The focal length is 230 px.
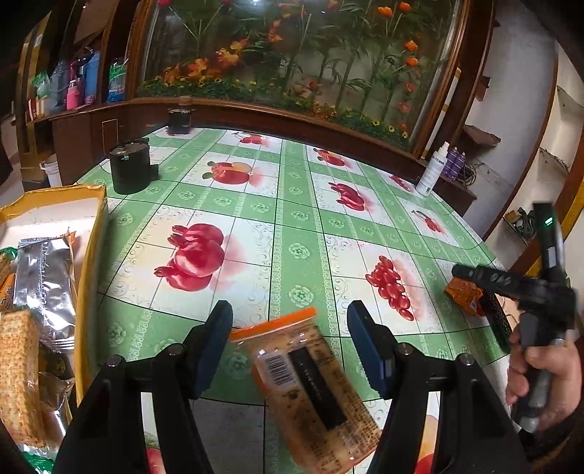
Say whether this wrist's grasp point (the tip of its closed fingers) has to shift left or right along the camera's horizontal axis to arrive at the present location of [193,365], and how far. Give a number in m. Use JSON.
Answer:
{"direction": "left", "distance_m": 0.034}

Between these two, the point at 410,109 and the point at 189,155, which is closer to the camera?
the point at 189,155

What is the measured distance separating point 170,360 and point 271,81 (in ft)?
4.323

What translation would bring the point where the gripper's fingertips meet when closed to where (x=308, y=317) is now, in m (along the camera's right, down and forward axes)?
(0.014, 0.019, 0.032)

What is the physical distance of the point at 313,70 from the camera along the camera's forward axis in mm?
960

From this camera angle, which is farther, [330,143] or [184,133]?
[330,143]

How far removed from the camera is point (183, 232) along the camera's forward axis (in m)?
0.219

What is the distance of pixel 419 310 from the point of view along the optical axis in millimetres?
221

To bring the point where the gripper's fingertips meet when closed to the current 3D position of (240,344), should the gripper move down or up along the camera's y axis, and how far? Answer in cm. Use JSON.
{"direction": "down", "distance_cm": 3.9}

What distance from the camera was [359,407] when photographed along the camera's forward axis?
0.114m

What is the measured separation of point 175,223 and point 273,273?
0.403 ft

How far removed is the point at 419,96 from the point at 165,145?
147.1 cm

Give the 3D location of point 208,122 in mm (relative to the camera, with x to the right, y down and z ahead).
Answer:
(-441, -666, 1032)

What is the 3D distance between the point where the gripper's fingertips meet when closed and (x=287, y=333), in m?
0.032

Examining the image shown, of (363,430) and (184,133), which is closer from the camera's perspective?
(363,430)

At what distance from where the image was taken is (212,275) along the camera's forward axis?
19.2 centimetres

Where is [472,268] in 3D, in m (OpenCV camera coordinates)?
(0.209, 0.027, 0.194)

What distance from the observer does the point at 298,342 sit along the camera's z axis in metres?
0.143

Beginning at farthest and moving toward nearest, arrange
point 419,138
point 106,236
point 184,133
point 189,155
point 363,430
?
point 419,138 > point 184,133 > point 189,155 > point 106,236 > point 363,430

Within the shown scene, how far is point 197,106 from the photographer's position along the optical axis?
959mm

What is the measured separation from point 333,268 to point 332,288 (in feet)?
0.093

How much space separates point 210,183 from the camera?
0.992 feet

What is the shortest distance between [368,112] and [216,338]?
1436 millimetres

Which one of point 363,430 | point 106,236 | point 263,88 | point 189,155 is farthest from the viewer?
point 263,88

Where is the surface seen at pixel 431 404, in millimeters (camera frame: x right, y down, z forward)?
(130, 146, 136)

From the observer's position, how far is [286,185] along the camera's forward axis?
35.3cm

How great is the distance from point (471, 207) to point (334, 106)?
1.278m
